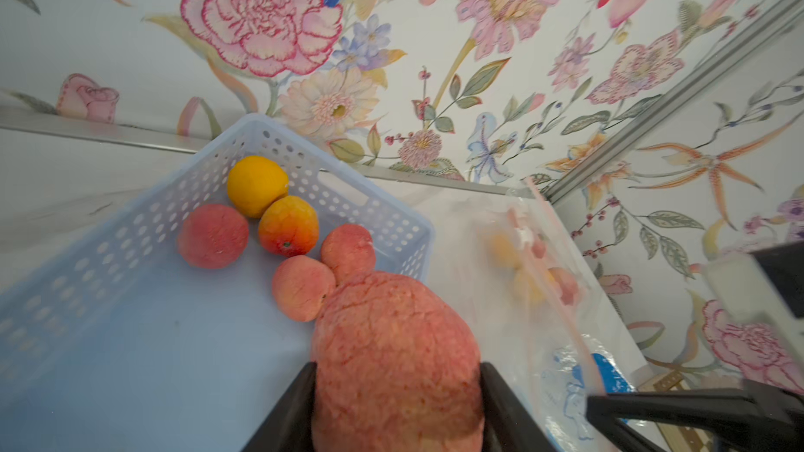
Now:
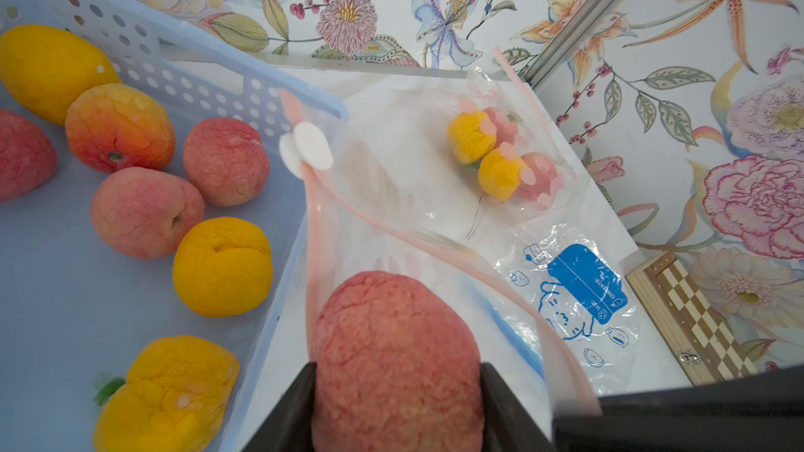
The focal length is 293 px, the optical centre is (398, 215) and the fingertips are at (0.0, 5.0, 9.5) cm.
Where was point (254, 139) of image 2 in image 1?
[370, 241]
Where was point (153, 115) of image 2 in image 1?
[314, 220]
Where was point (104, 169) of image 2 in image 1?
[277, 253]
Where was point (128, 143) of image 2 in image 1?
[300, 238]
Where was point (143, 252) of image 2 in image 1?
[304, 317]
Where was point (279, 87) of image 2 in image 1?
[391, 207]
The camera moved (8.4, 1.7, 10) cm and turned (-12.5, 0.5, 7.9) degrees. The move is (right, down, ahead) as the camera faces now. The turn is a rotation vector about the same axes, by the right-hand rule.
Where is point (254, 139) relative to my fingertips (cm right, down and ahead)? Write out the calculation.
Same point in image 1: (370, 241)
Lens distortion: small
Without the rotation = (370, 241) rotated by (12.5, -0.5, -7.9) degrees = (367, 181)
Shift in x = 367 − 254 = 113 px
Pixels from centre = 367 − 398 = -31 px
Depth = (focal length × move right − pixels from centre × move ahead) / shift = (293 × 8.4 − (-31) × 10) / 113 = (2461.2 − (-310)) / 113 = 2771.2 / 113 = 24.5 cm
Right of the camera ≈ -12.1 cm
Down from the camera ≈ -6.0 cm
From the fingertips = (right, down, depth) − fingertips = (-12.1, -6.0, 24.5) − (0.0, 5.0, 9.5) = (-12.1, -11.0, 15.0) cm
Between the fingers? no
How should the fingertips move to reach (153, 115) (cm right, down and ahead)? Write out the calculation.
Same point in image 1: (314, 220)
Lens distortion: small
Without the rotation = (314, 220) rotated by (12.5, -0.5, -7.9) degrees = (307, 167)
Shift in x = 307 − 153 = 154 px
Pixels from centre = 307 − 398 = -91 px
Depth = (focal length × move right − pixels from centre × move ahead) / shift = (293 × 8.4 − (-91) × 10) / 154 = (2461.2 − (-910)) / 154 = 3371.2 / 154 = 21.9 cm
Right of the camera ≈ -18.4 cm
Down from the camera ≈ -7.1 cm
From the fingertips = (right, down, depth) − fingertips = (-18.4, -7.1, 21.9) − (0.0, 5.0, 9.5) = (-18.4, -12.1, 12.4) cm
Between the fingers? no
